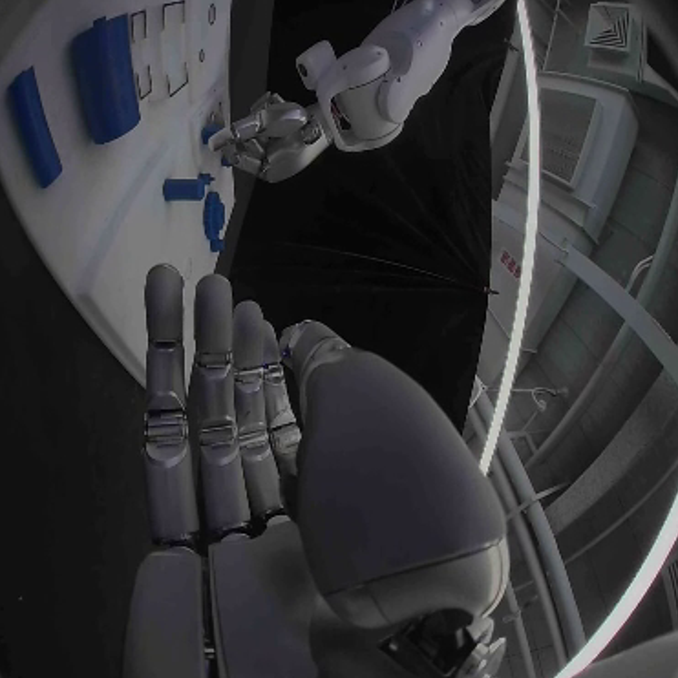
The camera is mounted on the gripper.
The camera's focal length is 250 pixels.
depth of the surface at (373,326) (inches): 36
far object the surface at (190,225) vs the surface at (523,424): surface at (523,424)
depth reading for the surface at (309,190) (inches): 32
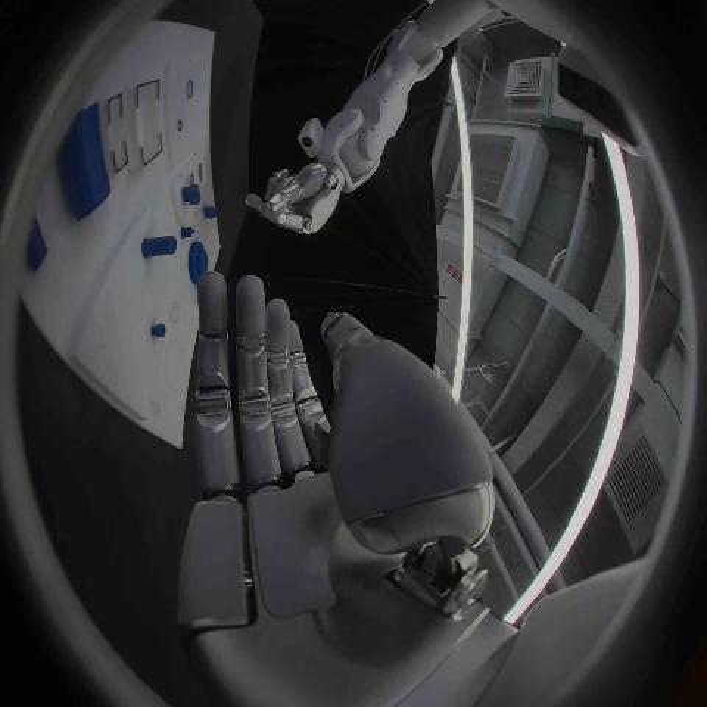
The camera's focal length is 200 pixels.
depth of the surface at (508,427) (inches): 85
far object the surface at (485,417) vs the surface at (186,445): surface at (485,417)
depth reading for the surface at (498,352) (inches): 88
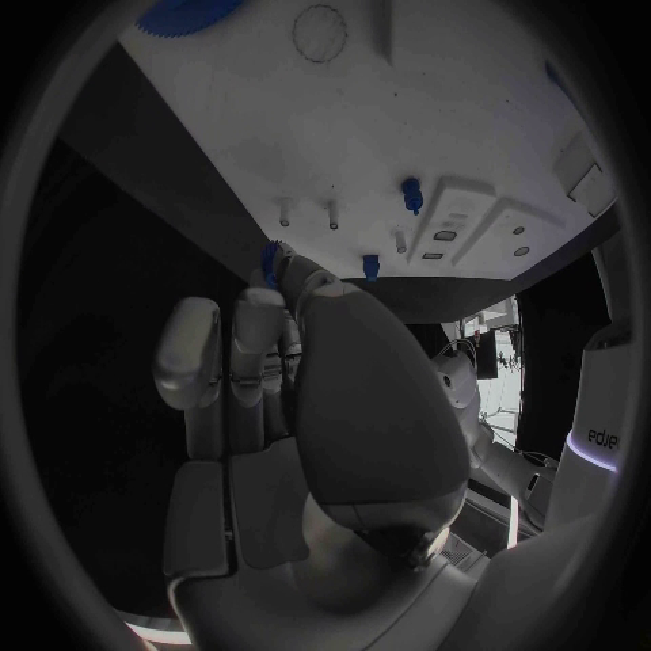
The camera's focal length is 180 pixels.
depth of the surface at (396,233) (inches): 7
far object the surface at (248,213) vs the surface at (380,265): surface at (380,265)
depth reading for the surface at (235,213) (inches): 6
